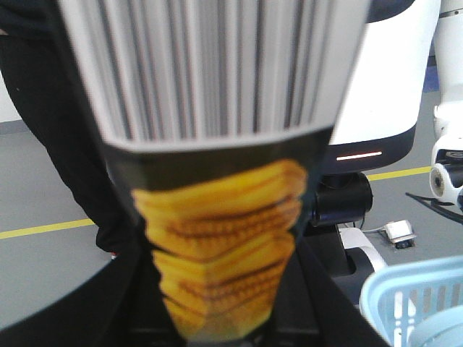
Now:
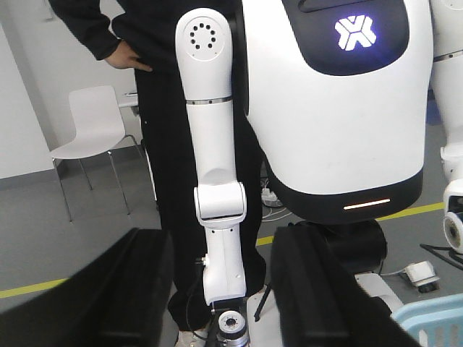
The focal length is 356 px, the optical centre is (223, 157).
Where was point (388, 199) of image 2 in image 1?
[380, 152]
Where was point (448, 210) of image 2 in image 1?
[436, 161]
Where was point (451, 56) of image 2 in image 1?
[456, 12]
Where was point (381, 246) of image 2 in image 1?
[367, 199]
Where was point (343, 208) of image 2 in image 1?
[337, 159]
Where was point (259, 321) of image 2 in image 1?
hidden
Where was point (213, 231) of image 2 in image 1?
hidden
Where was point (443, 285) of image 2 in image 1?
[419, 243]
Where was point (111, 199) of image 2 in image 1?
hidden
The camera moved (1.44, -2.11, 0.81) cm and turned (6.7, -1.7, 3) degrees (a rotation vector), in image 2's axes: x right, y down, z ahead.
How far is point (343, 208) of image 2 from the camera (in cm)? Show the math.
Same point in image 1: (337, 159)
Lens distortion: small
With the camera's turn undone = (337, 159) rotated by (-6.7, 1.7, -3) degrees = (351, 195)
Disparity in y = 195 - 208 = -13 px
Pixels from centre = 195 - 157 = 38 px
Depth = (focal length * move down - pixels from centre * move ahead) / disparity = (356 * (-2.11) - 38 * 0.81) / (-13) = (-751.16 - 30.78) / (-13) = -781.94 / (-13) = 60.1 cm
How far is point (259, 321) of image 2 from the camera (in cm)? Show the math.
Same point in image 1: hidden, so can't triangulate
Depth ≈ 104.9 cm
